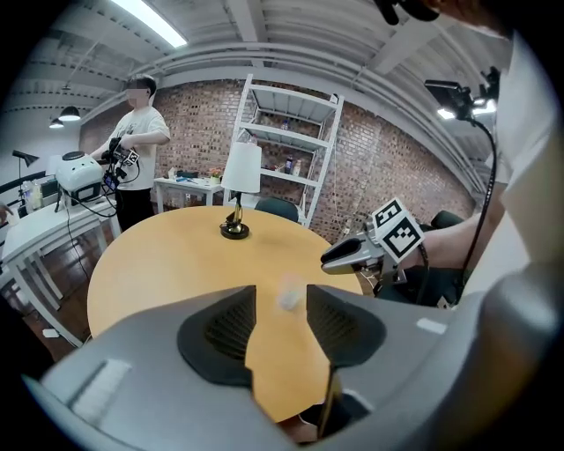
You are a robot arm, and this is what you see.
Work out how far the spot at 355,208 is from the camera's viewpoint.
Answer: 7.0 feet
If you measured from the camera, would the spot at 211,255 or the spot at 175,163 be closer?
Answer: The spot at 211,255
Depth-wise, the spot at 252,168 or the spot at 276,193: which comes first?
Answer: The spot at 252,168
